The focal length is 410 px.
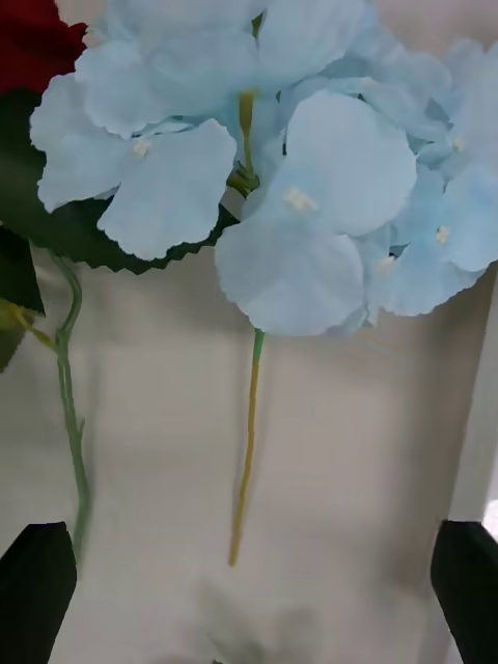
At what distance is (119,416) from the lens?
0.742 ft

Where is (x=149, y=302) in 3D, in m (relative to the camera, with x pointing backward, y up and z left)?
(-0.208, 0.016, 0.048)

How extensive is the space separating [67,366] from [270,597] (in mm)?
181

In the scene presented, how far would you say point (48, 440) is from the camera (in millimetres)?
236

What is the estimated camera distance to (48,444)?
0.24m

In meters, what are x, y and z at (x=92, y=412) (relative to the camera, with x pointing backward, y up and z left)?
(-0.228, -0.044, 0.084)

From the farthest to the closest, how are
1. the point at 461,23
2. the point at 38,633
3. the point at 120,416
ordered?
the point at 120,416 → the point at 461,23 → the point at 38,633

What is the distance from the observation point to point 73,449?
0.23 meters

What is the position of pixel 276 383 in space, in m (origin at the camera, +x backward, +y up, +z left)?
(-0.211, -0.026, -0.017)

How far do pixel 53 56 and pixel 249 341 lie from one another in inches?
6.06

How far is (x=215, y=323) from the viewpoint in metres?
0.21

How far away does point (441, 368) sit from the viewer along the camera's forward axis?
0.20 metres

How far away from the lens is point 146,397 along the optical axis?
22.2cm

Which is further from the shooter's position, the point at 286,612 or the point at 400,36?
the point at 286,612

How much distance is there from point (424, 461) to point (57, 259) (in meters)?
0.22

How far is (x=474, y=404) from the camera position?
0.20 meters

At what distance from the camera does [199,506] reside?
23.4cm

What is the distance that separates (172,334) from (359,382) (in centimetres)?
9.8

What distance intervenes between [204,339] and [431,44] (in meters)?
0.16

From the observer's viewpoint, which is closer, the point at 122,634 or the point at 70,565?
the point at 70,565

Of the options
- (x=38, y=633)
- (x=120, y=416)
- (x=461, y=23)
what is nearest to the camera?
(x=38, y=633)

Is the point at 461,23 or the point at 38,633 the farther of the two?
the point at 461,23

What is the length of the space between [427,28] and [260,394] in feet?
0.58
